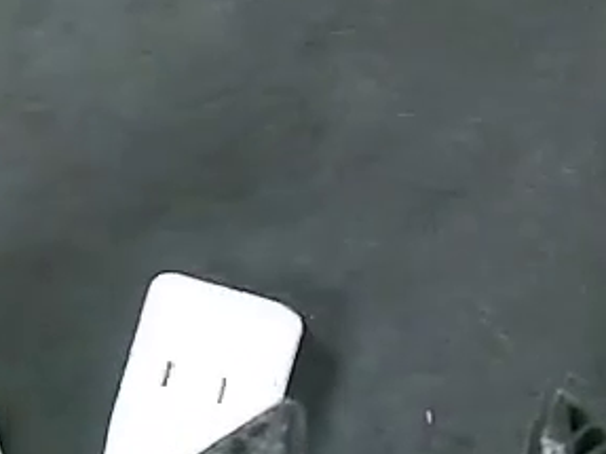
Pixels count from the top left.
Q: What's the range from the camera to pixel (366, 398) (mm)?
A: around 198 mm
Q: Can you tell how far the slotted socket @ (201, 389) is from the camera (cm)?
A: around 19.0 cm
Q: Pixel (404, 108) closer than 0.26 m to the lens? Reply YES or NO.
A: YES
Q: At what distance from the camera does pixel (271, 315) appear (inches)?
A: around 7.5 in
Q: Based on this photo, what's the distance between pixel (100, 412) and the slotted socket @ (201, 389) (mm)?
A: around 33 mm
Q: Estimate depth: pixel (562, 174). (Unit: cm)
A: around 19.8 cm
